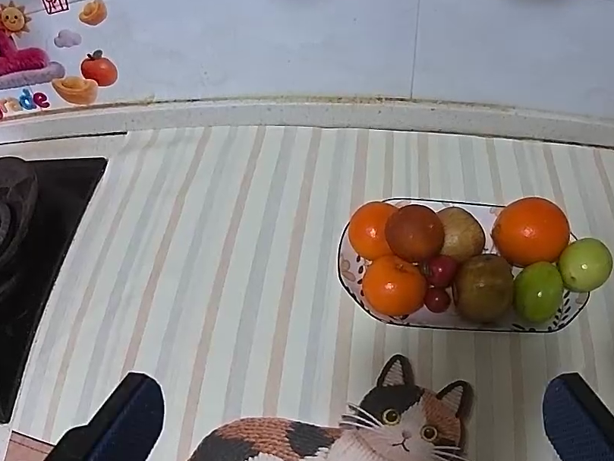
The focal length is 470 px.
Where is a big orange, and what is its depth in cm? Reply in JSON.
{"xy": [530, 229], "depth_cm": 44.0}
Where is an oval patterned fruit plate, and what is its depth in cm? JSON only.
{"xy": [354, 267], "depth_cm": 48.3}
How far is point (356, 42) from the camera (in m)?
0.531
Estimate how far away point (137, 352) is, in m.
0.448
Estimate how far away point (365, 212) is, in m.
0.471
